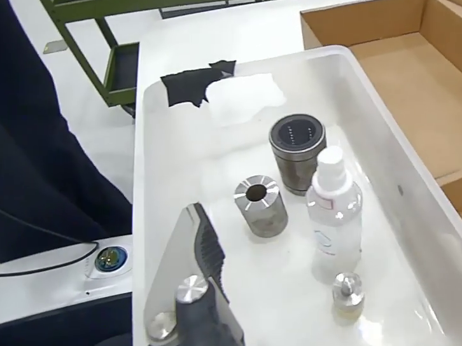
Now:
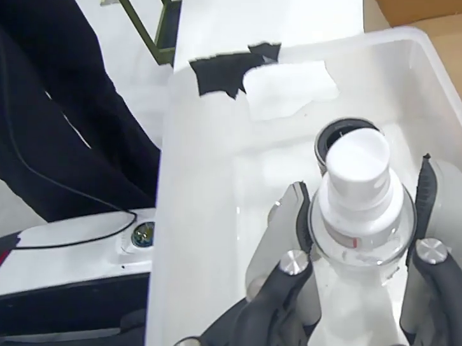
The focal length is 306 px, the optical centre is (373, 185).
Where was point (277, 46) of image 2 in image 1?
[232, 63]
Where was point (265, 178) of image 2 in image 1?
[227, 177]
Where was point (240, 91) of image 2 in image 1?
[203, 101]
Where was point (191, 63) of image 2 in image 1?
[162, 78]
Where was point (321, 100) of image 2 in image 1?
[271, 107]
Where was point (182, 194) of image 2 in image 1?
[160, 180]
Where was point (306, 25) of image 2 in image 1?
[255, 54]
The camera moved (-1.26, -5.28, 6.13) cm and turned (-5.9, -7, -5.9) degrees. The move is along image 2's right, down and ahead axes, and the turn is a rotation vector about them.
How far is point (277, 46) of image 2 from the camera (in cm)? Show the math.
Same point in image 1: (232, 63)
Lens distortion: small
Without the rotation = (232, 63) rotated by (5.9, 7, 5.9) degrees = (284, 19)
Disparity in y = 19 − 46 = -27 px
Pixels from centre = 19 − 185 = -166 px
Depth = (focal length × move down − pixels from centre × move ahead) / disparity = (306 × (-5.28) − (-166) × 6.13) / (-27) = (-1615.68 − (-1017.58)) / (-27) = -598.1 / (-27) = 22.2 cm
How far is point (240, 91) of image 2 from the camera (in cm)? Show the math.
Same point in image 1: (203, 101)
Lens distortion: small
Without the rotation = (203, 101) rotated by (5.9, 7, 5.9) degrees = (255, 57)
Disparity in y = 57 − 91 = -34 px
Pixels from centre = 57 − 185 = -128 px
Depth = (focal length × move down − pixels from centre × move ahead) / disparity = (306 × (-5.28) − (-128) × 6.13) / (-34) = (-1615.68 − (-784.64)) / (-34) = -831.04 / (-34) = 24.4 cm
